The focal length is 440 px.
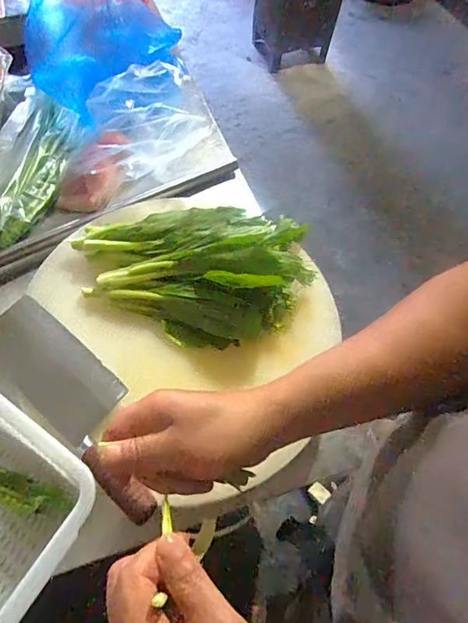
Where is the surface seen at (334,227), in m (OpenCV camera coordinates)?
(0.377, -0.327, 1.693)

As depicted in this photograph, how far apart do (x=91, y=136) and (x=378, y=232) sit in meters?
1.29

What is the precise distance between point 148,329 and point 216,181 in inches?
12.94

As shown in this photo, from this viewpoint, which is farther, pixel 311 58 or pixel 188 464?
pixel 311 58

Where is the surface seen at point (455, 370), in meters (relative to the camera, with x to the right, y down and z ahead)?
(0.158, 0.040, 0.340)

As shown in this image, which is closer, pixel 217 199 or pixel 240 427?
pixel 240 427

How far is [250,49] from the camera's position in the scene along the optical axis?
228.8 centimetres

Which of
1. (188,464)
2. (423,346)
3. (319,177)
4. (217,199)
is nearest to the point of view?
(188,464)

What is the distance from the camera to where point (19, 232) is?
0.65 m

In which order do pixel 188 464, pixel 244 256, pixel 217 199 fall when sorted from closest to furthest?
pixel 188 464 → pixel 244 256 → pixel 217 199

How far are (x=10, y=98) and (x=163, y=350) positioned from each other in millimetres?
567

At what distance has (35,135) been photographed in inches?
28.29

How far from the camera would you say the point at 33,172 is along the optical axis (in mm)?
690

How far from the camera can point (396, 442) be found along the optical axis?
363mm

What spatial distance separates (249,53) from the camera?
7.474 ft

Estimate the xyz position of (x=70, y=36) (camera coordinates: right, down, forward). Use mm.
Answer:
(-305, -517, 755)

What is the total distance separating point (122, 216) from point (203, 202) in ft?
0.53

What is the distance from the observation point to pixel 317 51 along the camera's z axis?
2242mm

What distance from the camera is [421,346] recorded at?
1.117ft

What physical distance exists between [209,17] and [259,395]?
105.29 inches

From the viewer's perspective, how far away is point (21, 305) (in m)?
0.57

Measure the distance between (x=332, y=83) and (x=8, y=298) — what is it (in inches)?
90.43

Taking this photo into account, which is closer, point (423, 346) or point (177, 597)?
point (177, 597)
